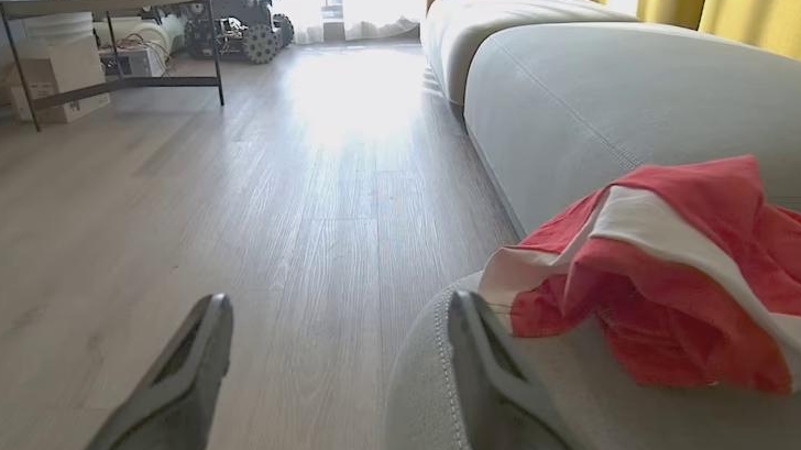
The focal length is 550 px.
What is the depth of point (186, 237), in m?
1.26
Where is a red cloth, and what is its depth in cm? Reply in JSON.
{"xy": [725, 292], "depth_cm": 22.0}
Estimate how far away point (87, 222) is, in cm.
136.6
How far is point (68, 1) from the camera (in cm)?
189.1
